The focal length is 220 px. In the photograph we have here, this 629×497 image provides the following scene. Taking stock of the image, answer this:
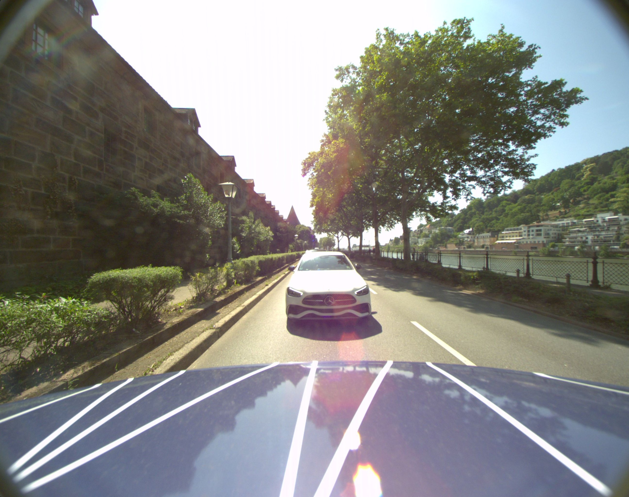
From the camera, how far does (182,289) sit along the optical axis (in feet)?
26.8

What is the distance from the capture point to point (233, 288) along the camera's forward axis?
25.0 ft

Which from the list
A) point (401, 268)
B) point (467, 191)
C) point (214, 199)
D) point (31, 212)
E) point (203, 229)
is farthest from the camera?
point (467, 191)

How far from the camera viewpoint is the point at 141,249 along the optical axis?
8160mm

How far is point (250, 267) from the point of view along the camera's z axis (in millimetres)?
8143

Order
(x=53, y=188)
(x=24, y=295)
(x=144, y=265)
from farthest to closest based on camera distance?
(x=144, y=265) > (x=53, y=188) > (x=24, y=295)

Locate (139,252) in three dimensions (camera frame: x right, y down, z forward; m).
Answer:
(-6.44, 0.07, 8.08)

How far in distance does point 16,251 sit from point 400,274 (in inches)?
642

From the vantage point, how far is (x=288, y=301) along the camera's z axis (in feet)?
14.6

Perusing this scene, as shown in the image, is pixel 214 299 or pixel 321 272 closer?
pixel 214 299

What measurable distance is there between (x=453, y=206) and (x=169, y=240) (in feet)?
90.8

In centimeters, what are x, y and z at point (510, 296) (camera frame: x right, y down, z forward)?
(598, 138, 677)

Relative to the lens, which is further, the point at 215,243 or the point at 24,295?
the point at 215,243

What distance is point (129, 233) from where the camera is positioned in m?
8.12

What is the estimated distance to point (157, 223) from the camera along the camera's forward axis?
28.6 feet

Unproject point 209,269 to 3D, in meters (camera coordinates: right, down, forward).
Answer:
(-7.03, 1.22, 14.61)

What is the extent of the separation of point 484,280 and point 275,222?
39340mm

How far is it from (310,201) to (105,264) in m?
38.6

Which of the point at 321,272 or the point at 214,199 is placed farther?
the point at 214,199

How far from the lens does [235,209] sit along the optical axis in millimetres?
21595

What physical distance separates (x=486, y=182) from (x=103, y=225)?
24.0 meters

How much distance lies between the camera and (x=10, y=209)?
18.5 ft

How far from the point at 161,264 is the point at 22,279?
3371 millimetres
